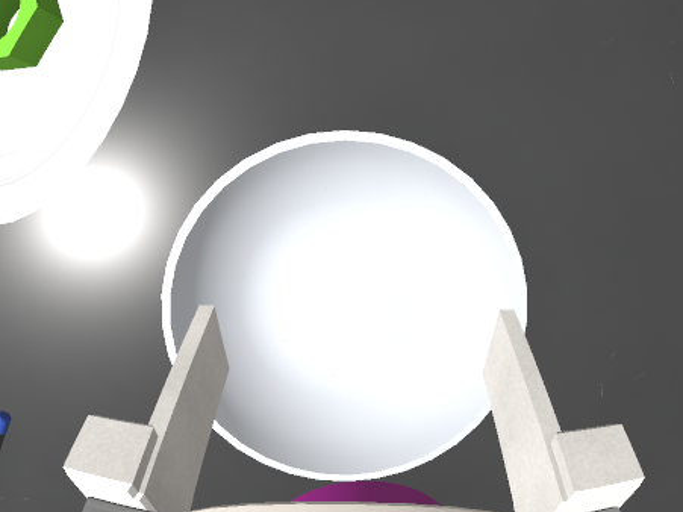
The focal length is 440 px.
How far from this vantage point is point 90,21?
0.143 meters

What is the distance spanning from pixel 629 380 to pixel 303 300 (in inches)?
6.22

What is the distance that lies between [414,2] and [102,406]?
8.48 inches

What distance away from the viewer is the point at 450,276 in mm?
157

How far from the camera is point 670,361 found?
175mm

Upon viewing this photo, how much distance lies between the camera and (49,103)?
14.8 centimetres

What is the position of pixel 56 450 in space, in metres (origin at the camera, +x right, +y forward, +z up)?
(-0.143, 0.178, -0.100)

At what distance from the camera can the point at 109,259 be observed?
0.163m

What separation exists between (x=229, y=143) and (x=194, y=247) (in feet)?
0.145

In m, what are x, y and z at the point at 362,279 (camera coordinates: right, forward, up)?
(0.008, 0.161, -0.009)

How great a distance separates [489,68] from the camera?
6.04 inches

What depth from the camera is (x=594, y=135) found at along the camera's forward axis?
15.8cm

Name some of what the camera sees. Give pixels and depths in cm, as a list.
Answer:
- plate (47, 108): 14.8 cm
- bowl (346, 302): 16.3 cm

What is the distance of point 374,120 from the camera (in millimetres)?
156

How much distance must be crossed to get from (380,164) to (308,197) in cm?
2.8
